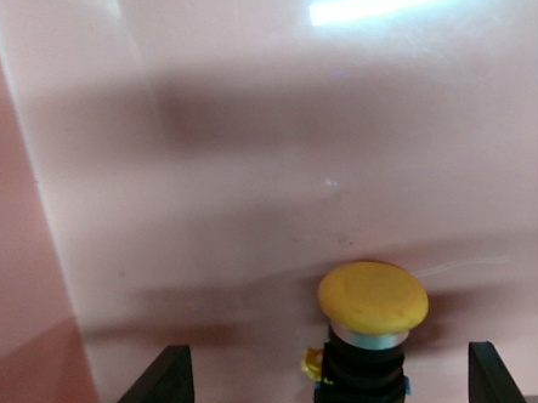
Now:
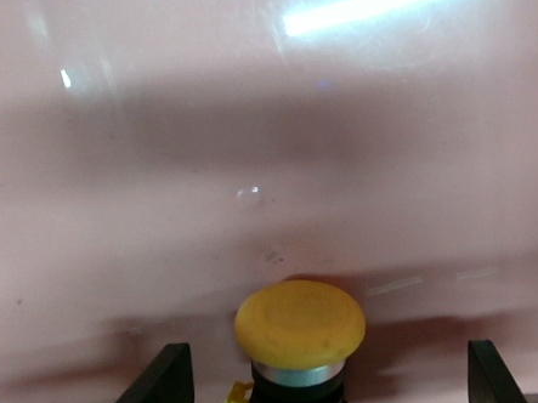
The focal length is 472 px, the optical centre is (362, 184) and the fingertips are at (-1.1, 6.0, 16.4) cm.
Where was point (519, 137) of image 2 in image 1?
out of view
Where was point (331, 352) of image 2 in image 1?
[402, 321]
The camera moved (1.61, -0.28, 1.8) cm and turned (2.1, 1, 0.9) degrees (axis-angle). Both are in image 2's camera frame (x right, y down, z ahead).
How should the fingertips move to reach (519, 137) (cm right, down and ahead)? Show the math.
Match in image 1: out of view, so can't triangulate
Depth ≈ 15.2 cm
Right of the camera = (x - centre x) · depth / focal length = (519 - 362) · 15.2 / 472 = 5.1 cm
Down from the camera = (y - centre y) · depth / focal length = (137 - 184) · 15.2 / 472 = -1.5 cm
From the fingertips = (right, down, depth) - fingertips = (5.1, -1.5, 15.2) - (-1.1, 6.0, 16.4) = (6.2, -7.5, -1.2) cm
Would closing now pinch that exact spot? no
